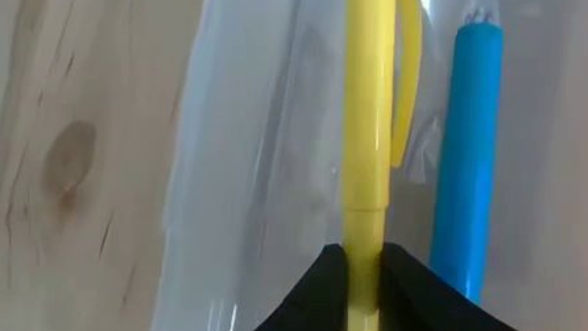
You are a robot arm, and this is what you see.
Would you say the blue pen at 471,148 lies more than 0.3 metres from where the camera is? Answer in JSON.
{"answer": false}
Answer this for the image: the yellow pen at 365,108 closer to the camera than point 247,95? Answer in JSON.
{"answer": true}
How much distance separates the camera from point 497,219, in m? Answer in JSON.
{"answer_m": 0.119}
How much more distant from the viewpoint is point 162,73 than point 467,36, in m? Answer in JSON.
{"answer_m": 0.031}
